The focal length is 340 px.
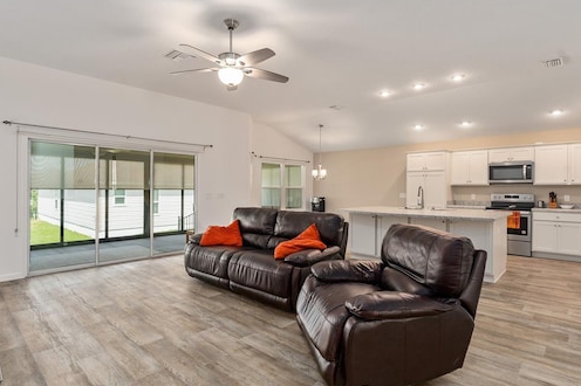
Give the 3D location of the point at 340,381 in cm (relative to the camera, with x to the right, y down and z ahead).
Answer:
(30, 113, 205)

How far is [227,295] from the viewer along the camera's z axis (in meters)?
3.99

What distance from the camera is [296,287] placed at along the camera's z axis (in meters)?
3.35

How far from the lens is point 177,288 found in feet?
13.9

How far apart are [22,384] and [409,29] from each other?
432cm

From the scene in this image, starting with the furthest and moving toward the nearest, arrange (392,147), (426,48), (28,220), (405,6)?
(392,147), (28,220), (426,48), (405,6)

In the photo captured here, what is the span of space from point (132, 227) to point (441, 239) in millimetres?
5253

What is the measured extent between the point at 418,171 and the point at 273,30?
17.4ft

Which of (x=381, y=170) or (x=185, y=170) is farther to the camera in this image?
(x=381, y=170)

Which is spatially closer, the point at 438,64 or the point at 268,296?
the point at 268,296

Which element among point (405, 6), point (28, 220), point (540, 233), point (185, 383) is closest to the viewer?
point (185, 383)

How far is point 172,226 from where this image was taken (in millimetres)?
6451

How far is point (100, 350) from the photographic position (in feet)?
8.78

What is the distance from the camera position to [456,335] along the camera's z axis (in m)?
2.09

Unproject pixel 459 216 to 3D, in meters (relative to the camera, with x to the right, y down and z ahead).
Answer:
(2.26, 0.32, 4.45)

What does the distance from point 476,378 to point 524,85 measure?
4818 mm

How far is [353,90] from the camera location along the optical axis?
5659mm

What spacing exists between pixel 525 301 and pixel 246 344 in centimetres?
312

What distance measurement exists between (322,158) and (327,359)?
8469 millimetres

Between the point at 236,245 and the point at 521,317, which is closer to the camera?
the point at 521,317

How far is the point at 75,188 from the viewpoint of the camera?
5.28 metres

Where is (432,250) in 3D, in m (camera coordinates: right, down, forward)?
(0.98, 0.40, 2.29)

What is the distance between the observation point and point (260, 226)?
4618 millimetres
